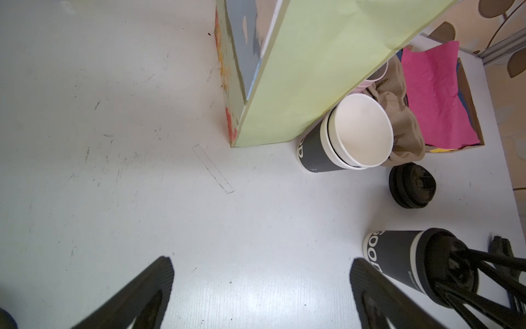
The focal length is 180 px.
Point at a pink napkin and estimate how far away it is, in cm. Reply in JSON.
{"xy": [430, 66], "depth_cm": 39.6}
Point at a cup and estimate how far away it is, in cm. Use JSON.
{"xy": [360, 128], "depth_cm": 23.1}
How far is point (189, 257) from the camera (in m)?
0.256
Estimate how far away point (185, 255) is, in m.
0.255
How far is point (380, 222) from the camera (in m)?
0.352
